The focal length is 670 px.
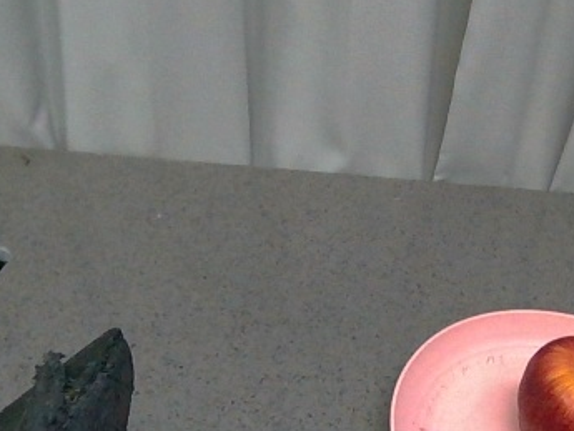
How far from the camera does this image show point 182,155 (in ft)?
2.50

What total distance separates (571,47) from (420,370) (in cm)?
36.6

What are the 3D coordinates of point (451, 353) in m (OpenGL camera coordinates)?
(0.118, -0.099, -0.466)

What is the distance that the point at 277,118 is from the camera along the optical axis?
72.1 cm

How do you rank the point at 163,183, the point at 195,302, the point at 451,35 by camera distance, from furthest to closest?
the point at 163,183 → the point at 451,35 → the point at 195,302

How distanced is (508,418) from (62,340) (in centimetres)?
33.1

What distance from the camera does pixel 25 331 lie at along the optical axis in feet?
1.72

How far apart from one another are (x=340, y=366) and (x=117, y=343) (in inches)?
15.92

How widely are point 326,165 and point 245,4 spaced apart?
0.19 metres

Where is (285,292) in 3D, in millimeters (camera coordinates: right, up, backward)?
(-1, -64, -561)

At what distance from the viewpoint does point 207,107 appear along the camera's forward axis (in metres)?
0.72

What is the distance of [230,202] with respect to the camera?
687 millimetres

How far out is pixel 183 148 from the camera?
0.76 metres

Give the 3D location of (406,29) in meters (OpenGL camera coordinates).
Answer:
(0.116, 0.179, -0.635)

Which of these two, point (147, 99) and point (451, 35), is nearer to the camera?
point (451, 35)

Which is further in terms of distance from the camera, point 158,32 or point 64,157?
point 64,157

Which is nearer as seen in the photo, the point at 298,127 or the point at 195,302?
the point at 195,302

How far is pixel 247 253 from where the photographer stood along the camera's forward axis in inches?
23.96

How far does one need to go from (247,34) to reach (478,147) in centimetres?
26.5

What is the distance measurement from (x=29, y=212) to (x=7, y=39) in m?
0.19

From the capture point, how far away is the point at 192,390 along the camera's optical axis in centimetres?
46.8

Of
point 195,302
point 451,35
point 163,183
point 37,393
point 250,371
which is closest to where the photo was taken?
point 37,393

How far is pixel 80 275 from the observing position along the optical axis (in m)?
0.58
